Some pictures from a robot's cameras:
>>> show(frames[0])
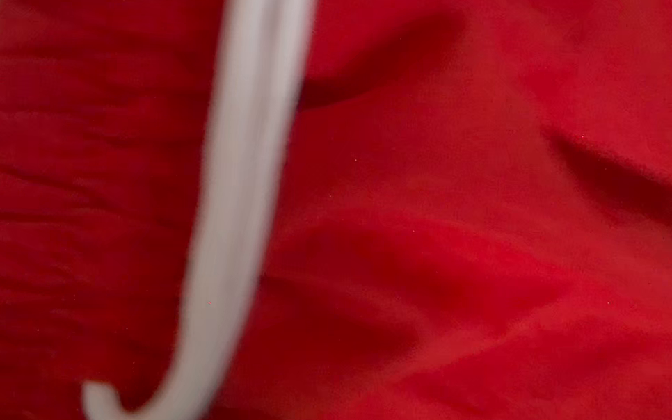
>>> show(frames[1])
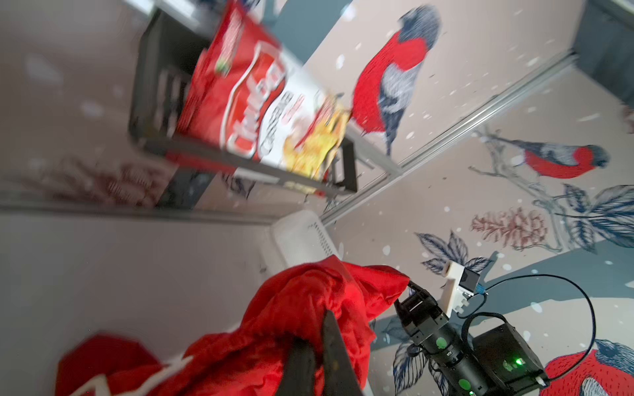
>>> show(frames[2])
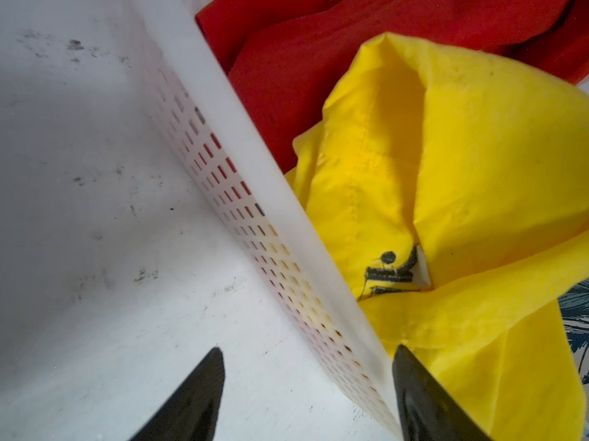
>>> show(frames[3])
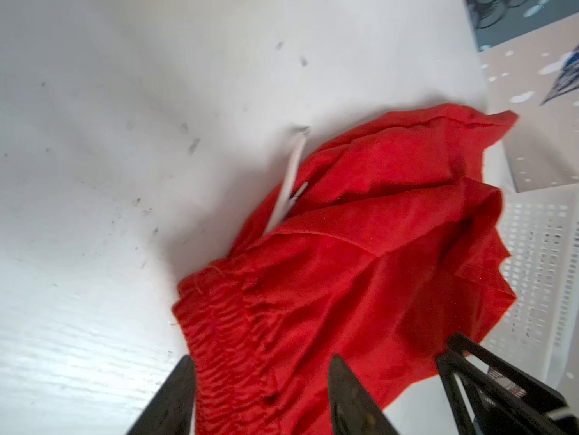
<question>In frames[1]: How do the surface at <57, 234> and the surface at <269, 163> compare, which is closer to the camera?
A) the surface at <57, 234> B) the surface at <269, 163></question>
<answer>B</answer>
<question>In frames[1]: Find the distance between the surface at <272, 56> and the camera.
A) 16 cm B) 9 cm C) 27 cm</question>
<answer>C</answer>
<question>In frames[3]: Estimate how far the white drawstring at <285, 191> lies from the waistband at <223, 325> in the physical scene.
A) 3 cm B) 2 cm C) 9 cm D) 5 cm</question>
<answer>C</answer>
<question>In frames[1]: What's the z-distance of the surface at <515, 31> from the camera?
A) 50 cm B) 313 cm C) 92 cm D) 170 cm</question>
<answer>A</answer>
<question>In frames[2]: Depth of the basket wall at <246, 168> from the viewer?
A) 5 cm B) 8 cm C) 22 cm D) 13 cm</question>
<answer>B</answer>
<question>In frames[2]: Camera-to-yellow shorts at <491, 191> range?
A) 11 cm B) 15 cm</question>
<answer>A</answer>
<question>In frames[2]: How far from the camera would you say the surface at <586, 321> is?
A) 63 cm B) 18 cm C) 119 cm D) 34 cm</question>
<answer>D</answer>
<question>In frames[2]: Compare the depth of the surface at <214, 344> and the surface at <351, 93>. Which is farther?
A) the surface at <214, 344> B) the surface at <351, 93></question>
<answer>A</answer>
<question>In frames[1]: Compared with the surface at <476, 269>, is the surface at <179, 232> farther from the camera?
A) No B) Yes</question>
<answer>A</answer>
